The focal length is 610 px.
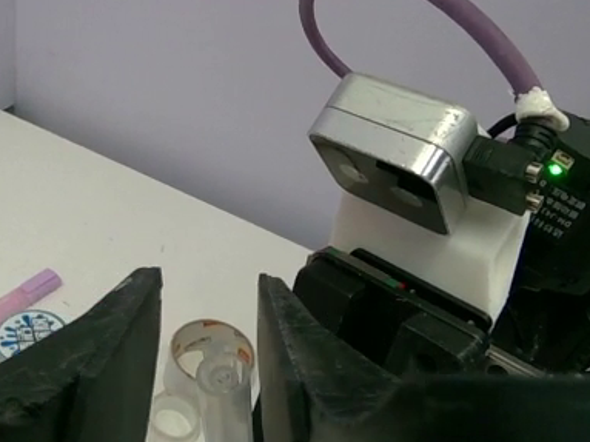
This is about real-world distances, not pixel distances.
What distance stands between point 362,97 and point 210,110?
2.171 ft

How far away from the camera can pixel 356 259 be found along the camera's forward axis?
8.07 inches

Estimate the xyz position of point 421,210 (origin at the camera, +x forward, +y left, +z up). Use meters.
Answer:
(0.181, -0.036, 0.003)

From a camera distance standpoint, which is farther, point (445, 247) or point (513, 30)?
point (513, 30)

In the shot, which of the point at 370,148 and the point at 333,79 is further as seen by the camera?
the point at 333,79

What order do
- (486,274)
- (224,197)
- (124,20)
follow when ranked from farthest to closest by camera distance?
(224,197)
(124,20)
(486,274)

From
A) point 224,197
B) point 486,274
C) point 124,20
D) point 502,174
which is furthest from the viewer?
point 224,197

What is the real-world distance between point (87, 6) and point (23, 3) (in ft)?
0.357

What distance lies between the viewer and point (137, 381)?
0.382 ft

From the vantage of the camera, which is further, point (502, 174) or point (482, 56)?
point (482, 56)

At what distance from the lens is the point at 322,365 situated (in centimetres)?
8.8

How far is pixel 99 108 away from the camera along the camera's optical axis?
86.9 centimetres

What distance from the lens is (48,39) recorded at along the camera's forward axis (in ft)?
2.748

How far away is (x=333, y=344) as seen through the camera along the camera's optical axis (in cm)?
9.8

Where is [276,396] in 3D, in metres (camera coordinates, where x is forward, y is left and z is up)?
(0.087, 0.003, -0.025)

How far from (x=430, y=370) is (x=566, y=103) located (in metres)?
0.583

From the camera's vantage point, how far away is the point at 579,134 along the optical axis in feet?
0.768

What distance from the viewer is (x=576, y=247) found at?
233 mm

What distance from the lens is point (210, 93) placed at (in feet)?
2.619

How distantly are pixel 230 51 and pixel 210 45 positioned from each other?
0.028 meters

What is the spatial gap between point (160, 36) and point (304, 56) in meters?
0.196

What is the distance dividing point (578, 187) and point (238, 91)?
61.0 centimetres

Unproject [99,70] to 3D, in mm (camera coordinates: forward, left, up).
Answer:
(836, 278, 215)
